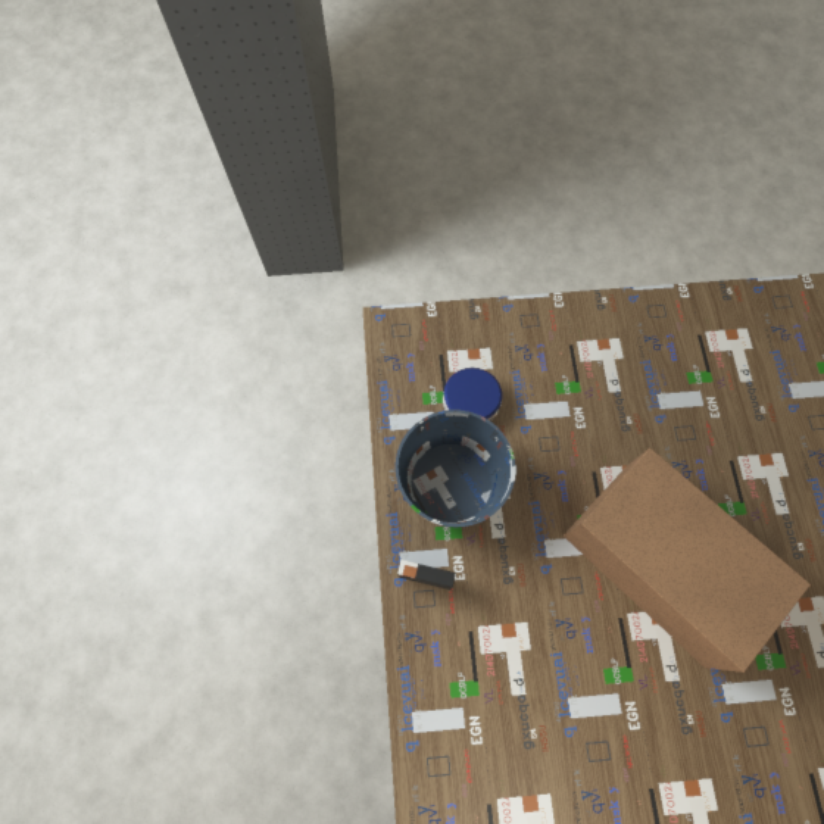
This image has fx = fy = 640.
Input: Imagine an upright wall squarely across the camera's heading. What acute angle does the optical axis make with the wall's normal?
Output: roughly 71 degrees
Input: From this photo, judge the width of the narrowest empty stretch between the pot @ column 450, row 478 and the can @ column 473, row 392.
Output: roughly 1.8 centimeters
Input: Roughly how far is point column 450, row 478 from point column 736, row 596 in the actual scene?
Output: roughly 38.6 centimeters
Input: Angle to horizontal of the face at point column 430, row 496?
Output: roughly 0 degrees
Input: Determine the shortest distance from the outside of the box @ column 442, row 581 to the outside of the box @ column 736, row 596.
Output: roughly 16.3 centimeters
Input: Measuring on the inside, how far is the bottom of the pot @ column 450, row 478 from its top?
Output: roughly 9.1 centimeters
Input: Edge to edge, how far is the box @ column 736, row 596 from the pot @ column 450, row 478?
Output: roughly 9.4 centimeters
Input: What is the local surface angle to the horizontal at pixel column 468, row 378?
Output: roughly 1 degree
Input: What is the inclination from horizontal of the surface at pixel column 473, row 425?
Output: roughly 80 degrees
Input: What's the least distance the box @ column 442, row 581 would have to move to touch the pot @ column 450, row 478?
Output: roughly 5.4 centimeters
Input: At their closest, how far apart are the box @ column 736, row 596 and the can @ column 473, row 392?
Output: roughly 18.4 centimeters
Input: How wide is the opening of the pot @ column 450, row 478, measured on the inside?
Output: roughly 14.8 centimeters
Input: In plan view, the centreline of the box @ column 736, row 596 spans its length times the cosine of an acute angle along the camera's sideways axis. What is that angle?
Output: roughly 45 degrees
